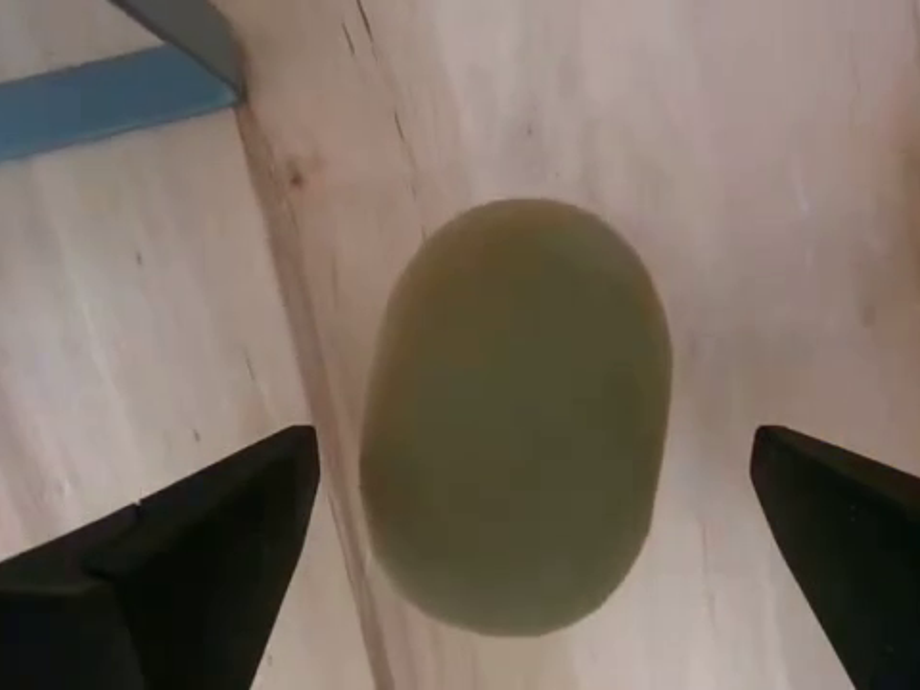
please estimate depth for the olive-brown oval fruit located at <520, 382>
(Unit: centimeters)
9.7 cm
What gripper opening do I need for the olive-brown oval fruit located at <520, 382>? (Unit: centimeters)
5.1 cm
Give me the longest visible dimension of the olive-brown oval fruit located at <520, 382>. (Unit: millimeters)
73 mm
